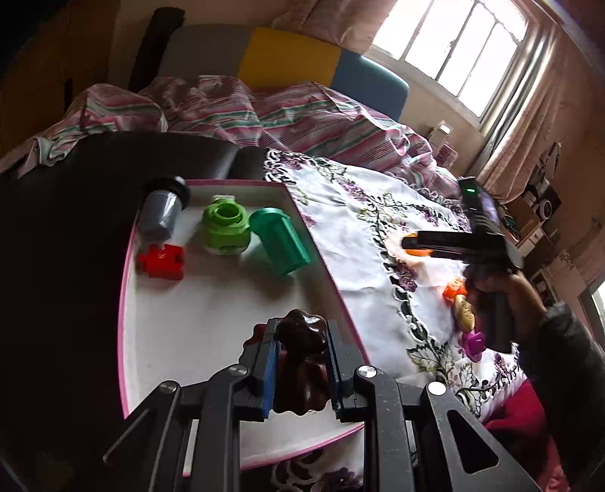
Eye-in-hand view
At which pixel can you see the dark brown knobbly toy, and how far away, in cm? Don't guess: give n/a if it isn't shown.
(x=301, y=341), 10.6 cm

